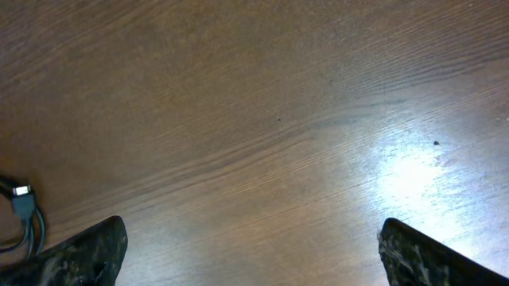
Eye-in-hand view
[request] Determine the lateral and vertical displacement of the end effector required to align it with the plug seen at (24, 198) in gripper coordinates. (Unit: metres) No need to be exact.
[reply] 0.27 metres to the left / 0.11 metres down.
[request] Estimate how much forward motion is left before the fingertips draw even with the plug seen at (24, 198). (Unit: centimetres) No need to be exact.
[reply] Approximately 17 centimetres.
